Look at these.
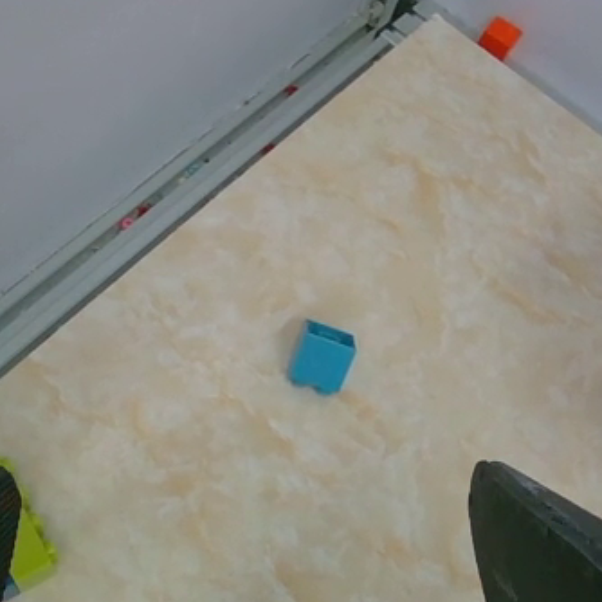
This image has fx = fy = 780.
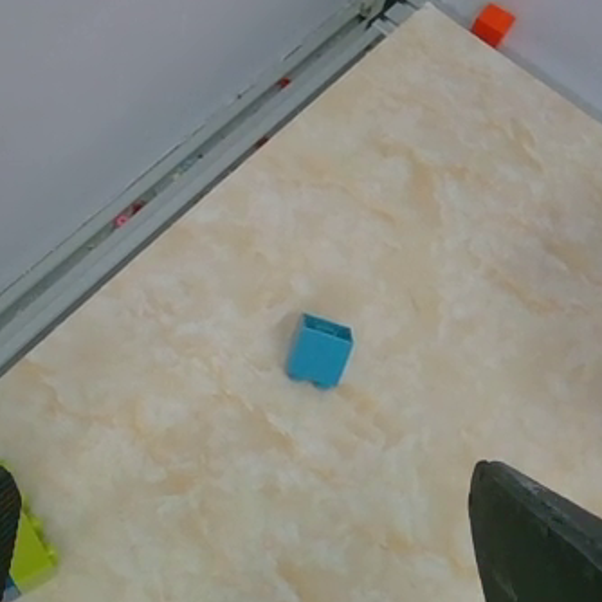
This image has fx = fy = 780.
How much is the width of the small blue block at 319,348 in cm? 3
